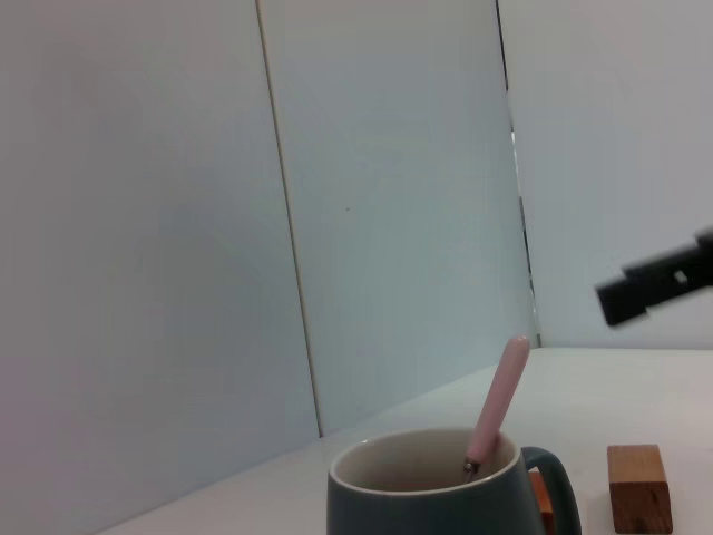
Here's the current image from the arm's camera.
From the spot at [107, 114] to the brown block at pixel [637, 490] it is 414mm.
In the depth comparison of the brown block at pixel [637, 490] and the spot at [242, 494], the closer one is the brown block at pixel [637, 490].
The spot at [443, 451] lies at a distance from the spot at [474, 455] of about 17mm.
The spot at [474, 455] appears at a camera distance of 282mm.
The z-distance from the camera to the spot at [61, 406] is 458mm.
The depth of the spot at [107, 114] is 485mm.
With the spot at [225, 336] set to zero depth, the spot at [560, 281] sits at 309mm.
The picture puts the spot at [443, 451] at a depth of 295mm.
